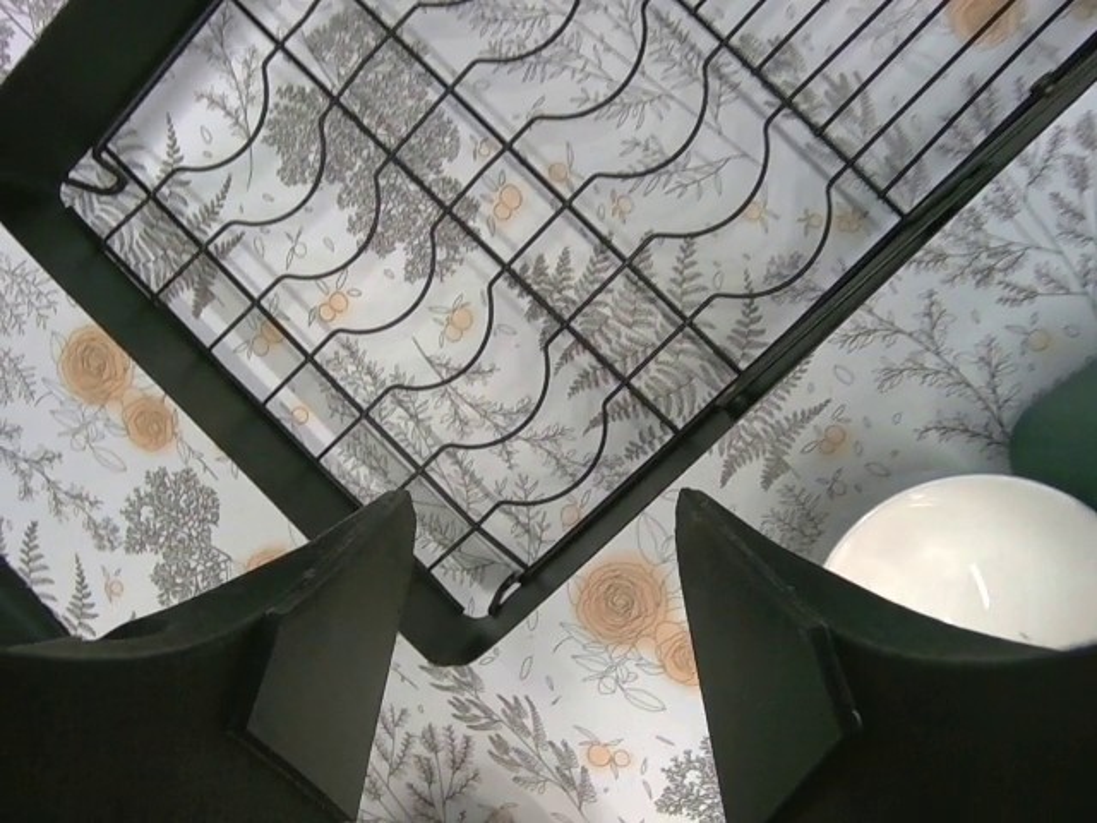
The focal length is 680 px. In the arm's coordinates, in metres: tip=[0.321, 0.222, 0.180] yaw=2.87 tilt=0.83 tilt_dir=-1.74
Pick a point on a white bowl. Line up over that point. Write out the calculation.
White bowl: at (977, 556)
Going straight down, the gripper lands at: (588, 444)
Offset right in the image: about 0.172 m
Offset up in the image: about -0.048 m
Image right, in the arm's axes = (cos(yaw), sin(yaw)) = (cos(2.87), sin(2.87)) = (-0.963, 0.268)
Image up, in the arm's axes = (-sin(yaw), cos(yaw)) = (-0.268, -0.963)
Move = offset right * image right + offset up * image up = 0.172 * (-0.963, 0.268) + (-0.048) * (-0.268, -0.963) = (-0.153, 0.092) m
New position = tip + move = (0.321, 0.222) + (-0.153, 0.092) = (0.168, 0.314) m
Distance to move = sqrt((-0.153)^2 + 0.092^2) = 0.179 m
Lined up to begin with (within 0.02 m)? 0.179 >= 0.02, so no
